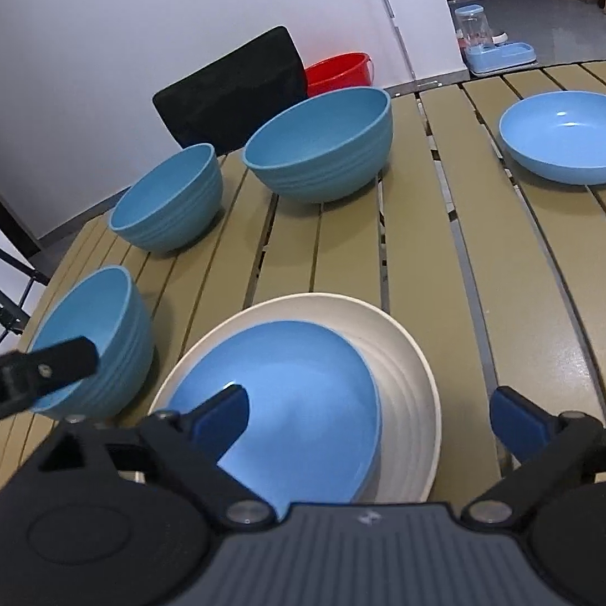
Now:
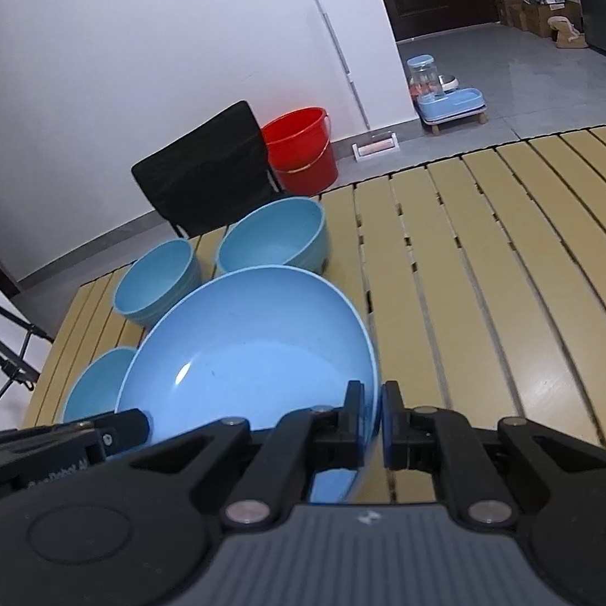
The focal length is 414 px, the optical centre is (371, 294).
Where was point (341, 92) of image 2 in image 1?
[385, 38]
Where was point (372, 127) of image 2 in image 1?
[417, 77]
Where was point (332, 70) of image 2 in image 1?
[375, 14]
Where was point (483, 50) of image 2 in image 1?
[529, 13]
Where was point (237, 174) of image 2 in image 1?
[272, 105]
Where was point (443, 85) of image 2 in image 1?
[493, 38]
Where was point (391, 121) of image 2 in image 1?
[437, 71]
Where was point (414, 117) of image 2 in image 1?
[462, 68]
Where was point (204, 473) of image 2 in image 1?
on the gripper
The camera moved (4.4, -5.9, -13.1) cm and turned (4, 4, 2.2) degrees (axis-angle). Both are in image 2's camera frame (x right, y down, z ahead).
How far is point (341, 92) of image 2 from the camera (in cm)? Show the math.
Match in image 1: (385, 38)
Lens distortion: too large to triangulate
Depth by eye ≈ 164.1 cm
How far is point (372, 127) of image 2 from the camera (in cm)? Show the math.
Match in image 1: (417, 77)
Lens distortion: too large to triangulate
Depth by eye ≈ 176.3 cm
